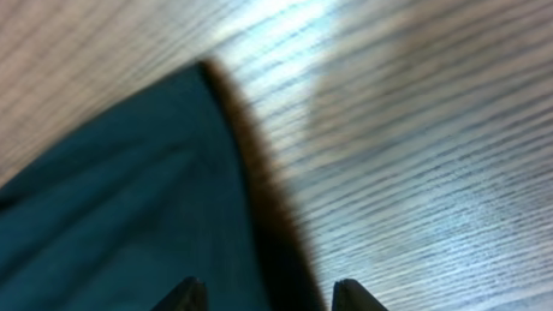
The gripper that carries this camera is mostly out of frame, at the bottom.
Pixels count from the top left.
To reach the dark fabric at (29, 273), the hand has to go left.
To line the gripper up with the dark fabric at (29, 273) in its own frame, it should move 14.1 centimeters left and 8.7 centimeters down.
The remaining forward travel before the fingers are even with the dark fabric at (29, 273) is 10.6 centimeters.
